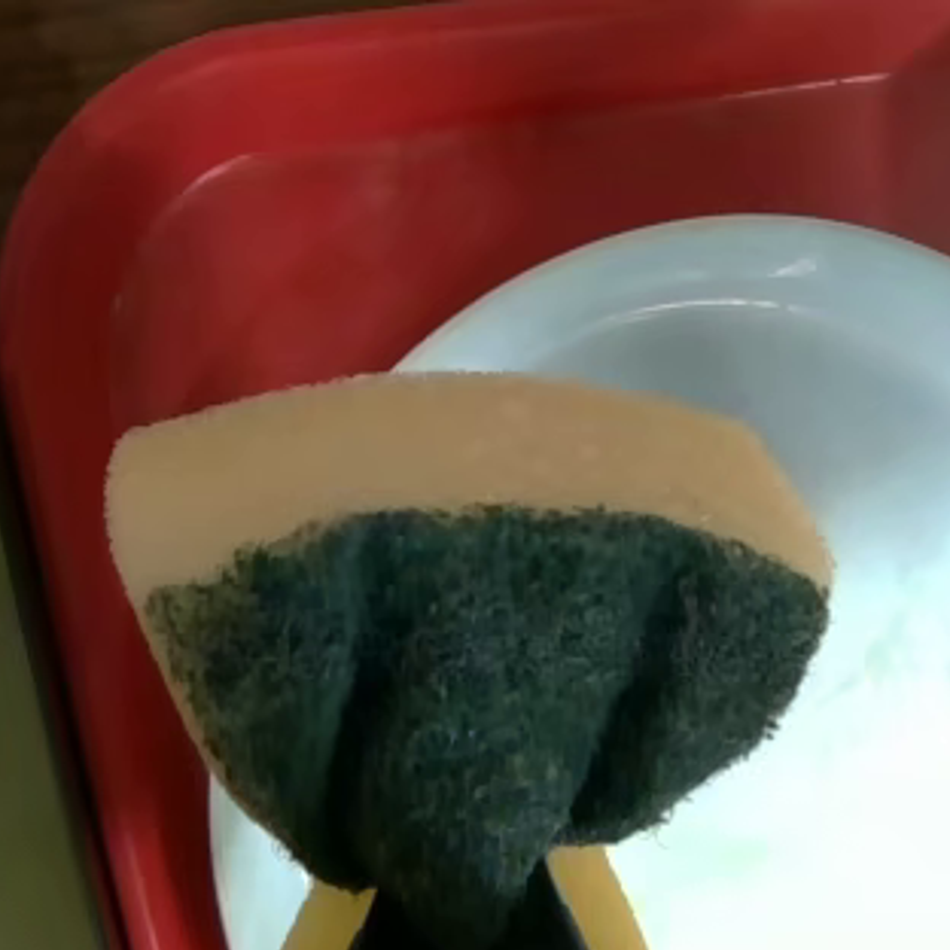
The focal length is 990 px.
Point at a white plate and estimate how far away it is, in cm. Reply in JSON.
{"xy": [918, 893], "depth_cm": 19.6}
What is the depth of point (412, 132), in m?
0.172
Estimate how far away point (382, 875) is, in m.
0.076
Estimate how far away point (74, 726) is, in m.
0.160
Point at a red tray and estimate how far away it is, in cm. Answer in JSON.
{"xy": [330, 168], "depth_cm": 17.0}
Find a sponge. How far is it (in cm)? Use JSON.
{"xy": [479, 573], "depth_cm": 6.9}
